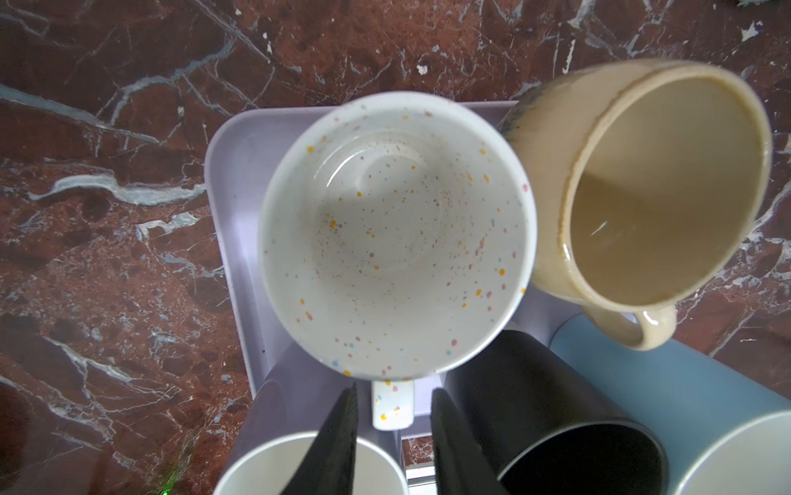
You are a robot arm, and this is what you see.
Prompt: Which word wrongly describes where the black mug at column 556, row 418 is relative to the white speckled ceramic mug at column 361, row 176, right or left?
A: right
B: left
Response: B: left

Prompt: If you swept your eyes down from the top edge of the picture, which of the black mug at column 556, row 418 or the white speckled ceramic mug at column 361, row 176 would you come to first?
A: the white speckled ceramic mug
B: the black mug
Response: A: the white speckled ceramic mug

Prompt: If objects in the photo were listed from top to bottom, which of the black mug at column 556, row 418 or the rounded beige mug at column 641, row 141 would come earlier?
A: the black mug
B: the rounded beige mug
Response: B: the rounded beige mug

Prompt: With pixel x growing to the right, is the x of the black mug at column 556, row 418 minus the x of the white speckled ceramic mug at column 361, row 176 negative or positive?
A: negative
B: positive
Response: B: positive

